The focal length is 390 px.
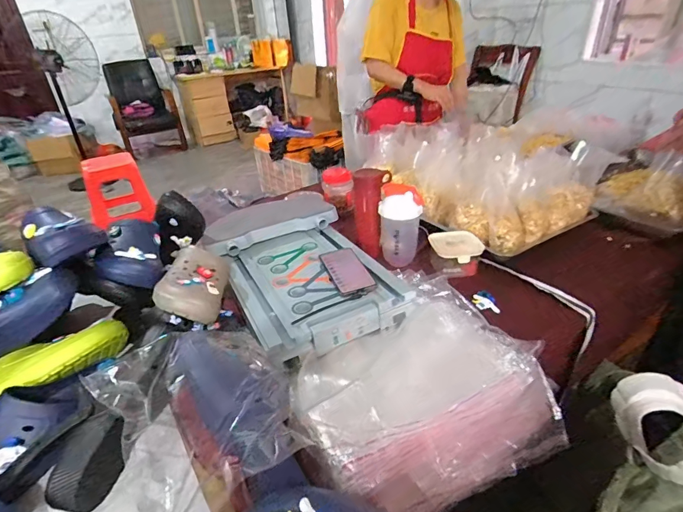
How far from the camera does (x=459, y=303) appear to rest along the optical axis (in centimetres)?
76.0

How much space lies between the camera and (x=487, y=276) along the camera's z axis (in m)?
0.957

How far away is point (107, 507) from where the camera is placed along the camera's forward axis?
518 millimetres

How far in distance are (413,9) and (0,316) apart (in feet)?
5.176

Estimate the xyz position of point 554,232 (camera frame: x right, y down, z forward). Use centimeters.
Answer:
(57.5, -6.3, 107.3)

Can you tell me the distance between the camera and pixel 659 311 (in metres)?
1.323

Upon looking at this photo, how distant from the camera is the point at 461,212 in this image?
3.342 feet

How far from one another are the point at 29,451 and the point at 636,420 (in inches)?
33.65

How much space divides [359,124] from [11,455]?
2.133m

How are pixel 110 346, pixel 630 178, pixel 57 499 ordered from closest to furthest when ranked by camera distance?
1. pixel 57 499
2. pixel 110 346
3. pixel 630 178

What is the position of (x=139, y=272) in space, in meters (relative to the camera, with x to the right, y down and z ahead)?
(-0.361, 0.029, 0.695)

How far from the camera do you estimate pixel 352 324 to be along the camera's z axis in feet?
2.358

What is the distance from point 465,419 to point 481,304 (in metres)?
0.337

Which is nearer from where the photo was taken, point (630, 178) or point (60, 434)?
point (60, 434)

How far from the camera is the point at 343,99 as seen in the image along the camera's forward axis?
7.499ft

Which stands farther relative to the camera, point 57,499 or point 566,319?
point 566,319

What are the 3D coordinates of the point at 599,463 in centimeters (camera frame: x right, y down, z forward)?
(58.3, 46.9, 89.9)

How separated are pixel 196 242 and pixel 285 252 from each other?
0.682ft

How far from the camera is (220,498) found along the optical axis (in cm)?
52.2

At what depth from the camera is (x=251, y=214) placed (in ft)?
3.427

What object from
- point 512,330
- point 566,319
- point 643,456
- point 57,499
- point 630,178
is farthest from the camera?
point 630,178

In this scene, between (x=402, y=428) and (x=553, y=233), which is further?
(x=553, y=233)

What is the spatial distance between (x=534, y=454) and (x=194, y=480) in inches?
18.63
